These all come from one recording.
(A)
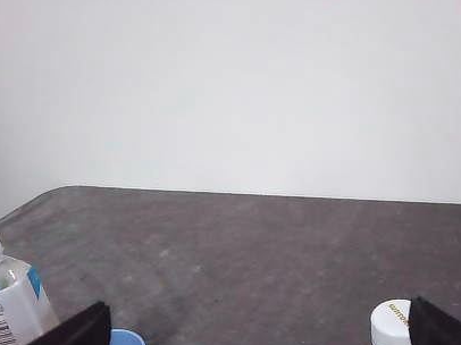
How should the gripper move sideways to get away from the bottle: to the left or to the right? Right.
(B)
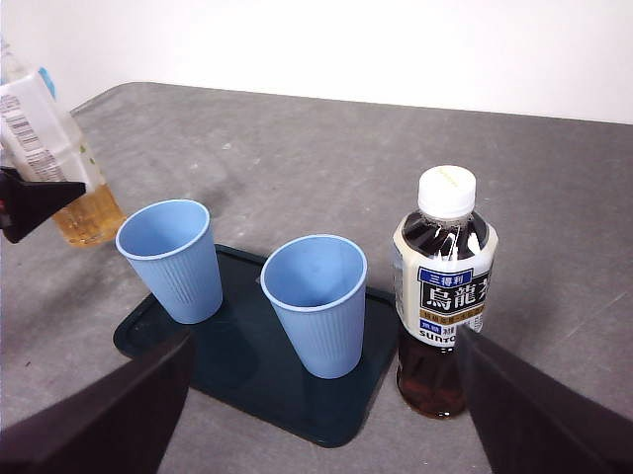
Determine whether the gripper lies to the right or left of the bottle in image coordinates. Left.
